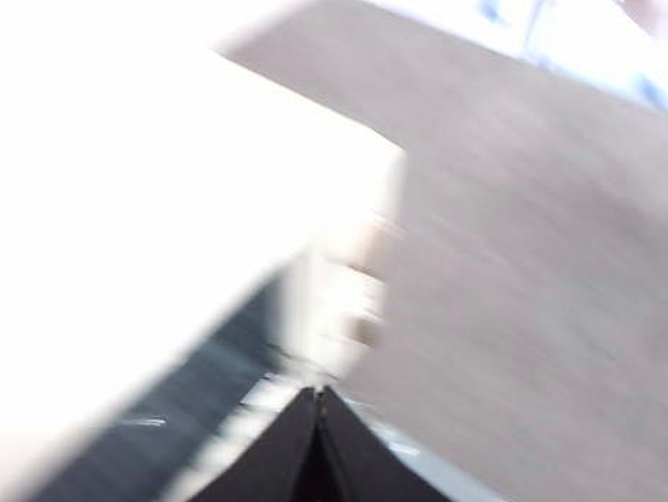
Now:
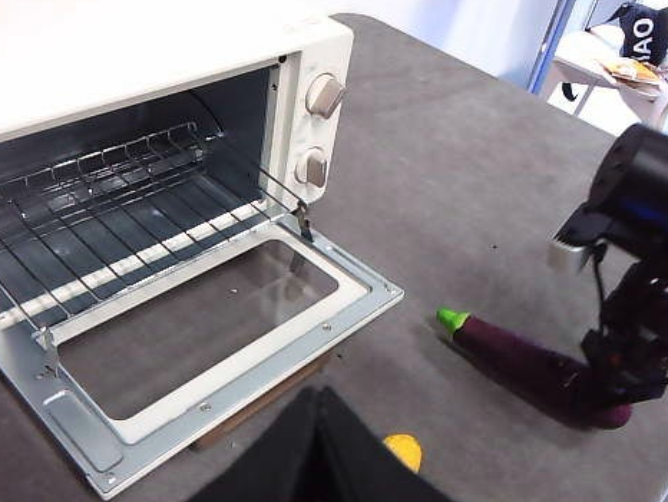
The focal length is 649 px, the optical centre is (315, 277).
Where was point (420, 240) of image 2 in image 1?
[505, 364]
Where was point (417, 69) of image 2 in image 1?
[433, 75]
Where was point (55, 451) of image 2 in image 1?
out of view
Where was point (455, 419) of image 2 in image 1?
out of view
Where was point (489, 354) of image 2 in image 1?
out of view
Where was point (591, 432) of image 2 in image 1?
out of view
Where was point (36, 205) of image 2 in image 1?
out of view
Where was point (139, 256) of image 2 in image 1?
out of view
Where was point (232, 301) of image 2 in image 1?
out of view
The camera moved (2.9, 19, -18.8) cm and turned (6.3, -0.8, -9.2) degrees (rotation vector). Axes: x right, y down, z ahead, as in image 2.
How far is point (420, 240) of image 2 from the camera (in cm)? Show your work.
Same point in image 1: (505, 364)
Lens distortion: small
Corrected for the turn = (505, 364) rotated by (-6.3, 0.8, 9.2) degrees = (497, 469)
Shift in y = 469 - 240 = 229 px
Pixels from centre = 469 - 277 = 192 px
Depth = (focal length * move down - pixels from centre * move ahead) / shift = (649 * 19 - 192 * (-18.8)) / 229 = (12331 - (-3609.6)) / 229 = 15940.6 / 229 = 69.6 cm
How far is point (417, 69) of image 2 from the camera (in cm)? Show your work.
Same point in image 1: (433, 75)
Lens distortion: small
Corrected for the turn = (433, 75) rotated by (-6.3, 0.8, 9.2) degrees = (464, 172)
Shift in y = 172 - 69 = 103 px
Pixels from centre = 172 - 277 = -105 px
Depth = (focal length * move down - pixels from centre * move ahead) / shift = (649 * 19 - (-105) * (-18.8)) / 103 = (12331 - 1974) / 103 = 10357 / 103 = 100.6 cm
